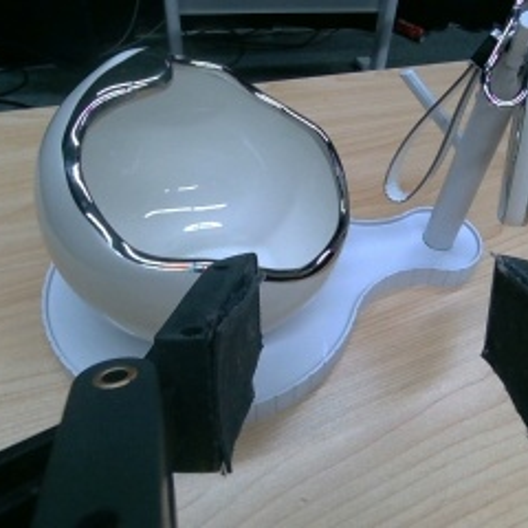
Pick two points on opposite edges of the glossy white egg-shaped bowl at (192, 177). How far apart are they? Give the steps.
Real size ~ 11.9 cm
Edge pixels: (51, 123), (317, 287)
Size in the image = sqrt((317 - 51)**2 + (287 - 123)**2) = 312 px
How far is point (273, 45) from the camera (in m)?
1.934
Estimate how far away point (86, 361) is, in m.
0.223
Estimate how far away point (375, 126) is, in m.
0.415
